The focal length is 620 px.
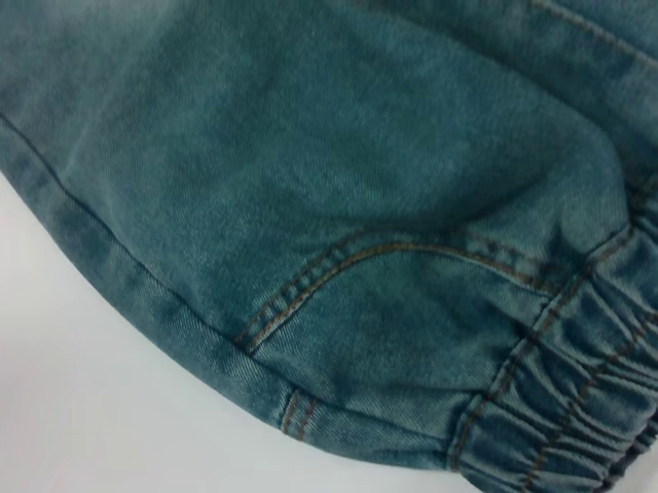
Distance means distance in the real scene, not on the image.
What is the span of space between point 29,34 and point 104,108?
0.060 metres

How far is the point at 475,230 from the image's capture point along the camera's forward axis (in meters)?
0.204

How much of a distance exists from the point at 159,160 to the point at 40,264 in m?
0.080

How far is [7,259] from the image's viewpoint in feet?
0.895

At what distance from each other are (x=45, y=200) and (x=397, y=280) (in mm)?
156

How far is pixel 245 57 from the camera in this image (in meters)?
0.230

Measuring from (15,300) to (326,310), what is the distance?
0.143 meters

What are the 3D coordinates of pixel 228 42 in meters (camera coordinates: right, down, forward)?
(-0.040, -0.076, 0.233)

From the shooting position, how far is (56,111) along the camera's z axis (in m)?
0.265

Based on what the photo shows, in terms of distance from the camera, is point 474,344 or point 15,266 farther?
point 15,266

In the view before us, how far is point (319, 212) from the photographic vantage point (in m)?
0.217

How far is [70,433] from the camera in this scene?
0.250 meters

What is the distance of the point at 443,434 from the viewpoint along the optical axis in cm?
20.5

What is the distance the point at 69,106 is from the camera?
10.26 inches

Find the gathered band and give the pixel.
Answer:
(576, 401)

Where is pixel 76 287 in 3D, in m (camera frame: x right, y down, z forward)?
(-0.107, 0.016, 0.260)

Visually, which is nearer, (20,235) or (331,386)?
(331,386)
